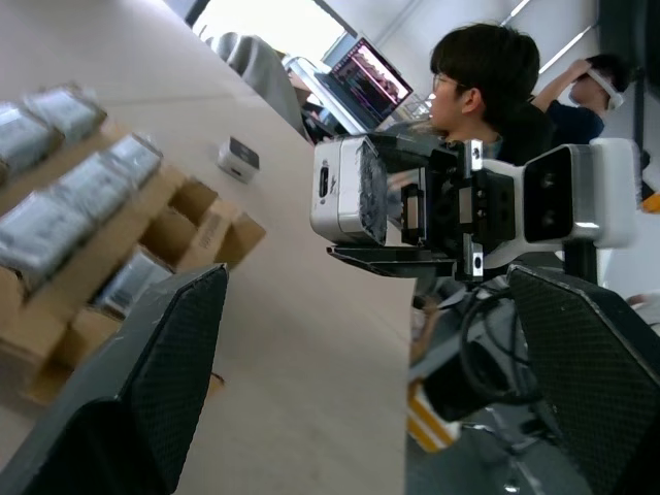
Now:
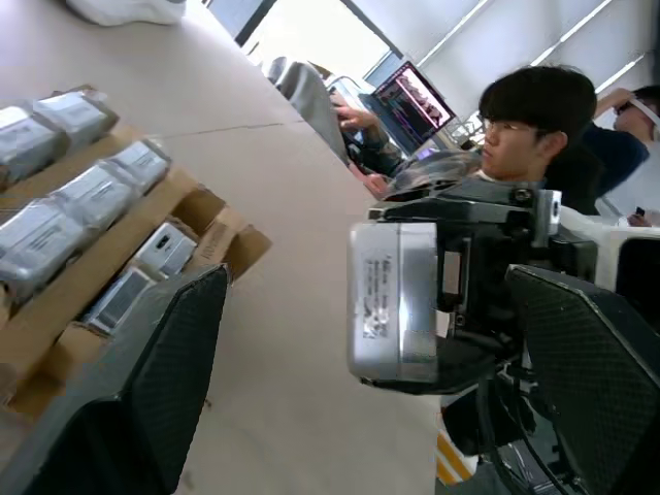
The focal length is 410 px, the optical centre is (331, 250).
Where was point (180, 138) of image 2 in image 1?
[120, 103]
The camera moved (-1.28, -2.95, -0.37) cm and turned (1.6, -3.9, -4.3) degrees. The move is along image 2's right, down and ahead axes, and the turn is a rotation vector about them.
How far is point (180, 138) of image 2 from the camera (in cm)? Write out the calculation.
Same point in image 1: (120, 103)
Lens distortion: small
Without the rotation = (120, 103) rotated by (-1.6, 3.9, 4.3) degrees = (167, 106)
Disparity in y = 106 − 138 = -32 px
Pixels from centre = 106 − 250 = -144 px
Depth = (focal length × move down − pixels from centre × move ahead) / disparity = (410 × (-2.95) − (-144) × (-0.37)) / (-32) = (-1209.5 − 53.28) / (-32) = -1262.78 / (-32) = 39.5 cm
